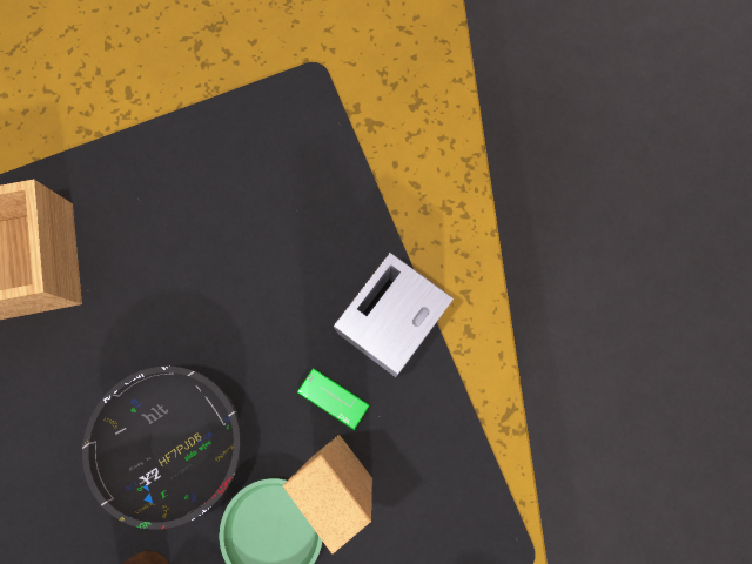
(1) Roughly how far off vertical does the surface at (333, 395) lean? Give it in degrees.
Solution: 90
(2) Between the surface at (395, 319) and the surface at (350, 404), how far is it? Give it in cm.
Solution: 8.2
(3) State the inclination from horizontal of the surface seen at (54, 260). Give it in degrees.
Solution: 90
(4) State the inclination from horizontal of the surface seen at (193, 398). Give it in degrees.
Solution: 39
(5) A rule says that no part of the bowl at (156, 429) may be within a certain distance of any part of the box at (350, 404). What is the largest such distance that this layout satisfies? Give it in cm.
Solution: 4.8
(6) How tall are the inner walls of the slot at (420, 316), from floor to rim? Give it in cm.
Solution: 1.1
